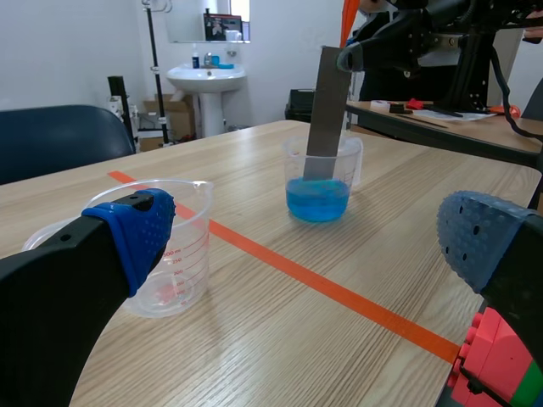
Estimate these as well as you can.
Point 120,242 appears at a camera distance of 8.5 cm.
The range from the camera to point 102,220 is 8.1 cm.
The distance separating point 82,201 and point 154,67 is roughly 145.4 cm.
